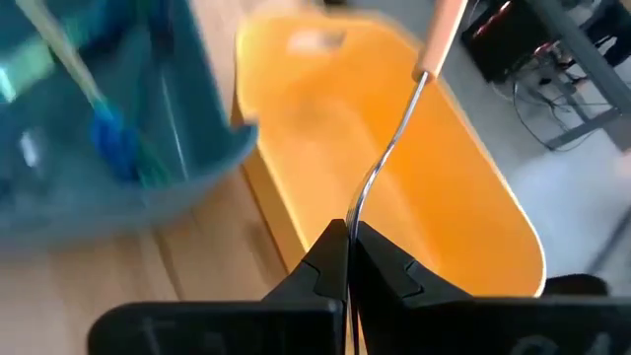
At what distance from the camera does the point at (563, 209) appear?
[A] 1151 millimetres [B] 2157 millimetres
B
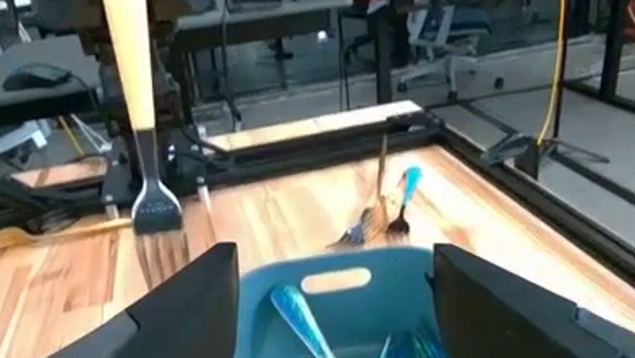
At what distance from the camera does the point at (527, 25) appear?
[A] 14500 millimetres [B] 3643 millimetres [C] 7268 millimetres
B
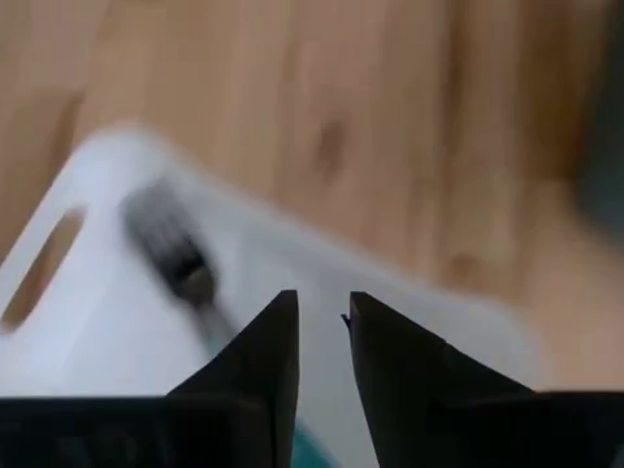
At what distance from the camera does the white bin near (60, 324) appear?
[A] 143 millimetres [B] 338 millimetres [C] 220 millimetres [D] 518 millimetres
C
